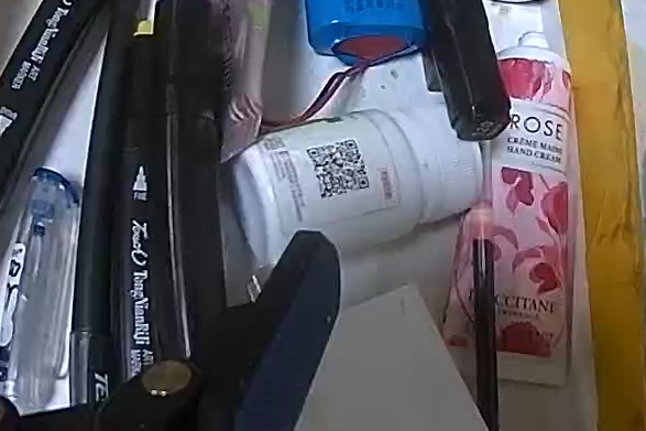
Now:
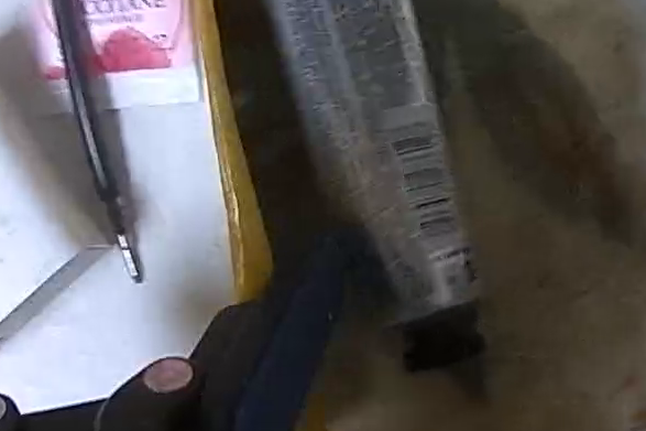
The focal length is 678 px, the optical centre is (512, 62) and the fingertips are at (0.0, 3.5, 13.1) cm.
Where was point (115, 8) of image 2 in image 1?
[519, 305]
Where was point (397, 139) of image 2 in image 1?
out of view
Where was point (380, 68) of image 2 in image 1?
out of view
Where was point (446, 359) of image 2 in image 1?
out of view
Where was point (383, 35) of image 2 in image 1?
out of view
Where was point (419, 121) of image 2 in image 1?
out of view
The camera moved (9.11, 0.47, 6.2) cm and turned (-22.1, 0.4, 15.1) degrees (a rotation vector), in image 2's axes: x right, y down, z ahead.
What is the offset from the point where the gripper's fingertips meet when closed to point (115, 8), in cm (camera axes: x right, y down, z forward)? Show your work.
In image 1: (519, 305)
Lens distortion: too large to triangulate
Depth by eye ≈ 12.3 cm
Right of the camera ≈ -8.2 cm
Down from the camera ≈ -1.1 cm
Offset = (right, down, depth) − fingertips = (-8.2, -1.1, 12.3) − (0.0, 3.5, 13.1) = (-8.2, -4.6, -0.8) cm
Between the fingers? no
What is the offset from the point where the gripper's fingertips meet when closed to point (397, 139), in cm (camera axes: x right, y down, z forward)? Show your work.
In image 1: out of view, so can't triangulate
Depth by eye ≈ 13.3 cm
Right of the camera = (x − centre x) × depth / focal length = (397 − 512) × 13.3 / 678 = -2.3 cm
Down from the camera = (y − centre y) × depth / focal length = (139 − 62) × 13.3 / 678 = 1.5 cm
Offset = (right, down, depth) − fingertips = (-2.3, 1.5, 13.3) − (0.0, 3.5, 13.1) = (-2.3, -2.0, 0.2) cm
Between the fingers? maybe
